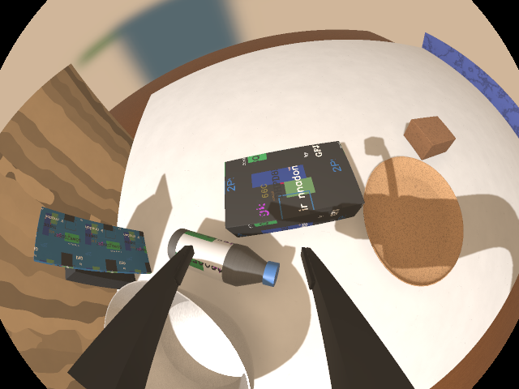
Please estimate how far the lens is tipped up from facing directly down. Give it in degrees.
29°.
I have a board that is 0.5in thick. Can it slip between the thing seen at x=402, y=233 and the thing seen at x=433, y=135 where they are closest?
Yes.
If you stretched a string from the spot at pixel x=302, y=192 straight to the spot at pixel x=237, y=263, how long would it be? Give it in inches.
4.4in.
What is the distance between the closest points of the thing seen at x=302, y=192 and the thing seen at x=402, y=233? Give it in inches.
0.4in.
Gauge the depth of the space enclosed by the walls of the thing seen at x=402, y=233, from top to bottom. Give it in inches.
0.6in.
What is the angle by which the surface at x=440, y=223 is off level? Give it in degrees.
0°.
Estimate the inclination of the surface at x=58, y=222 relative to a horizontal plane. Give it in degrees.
71°.
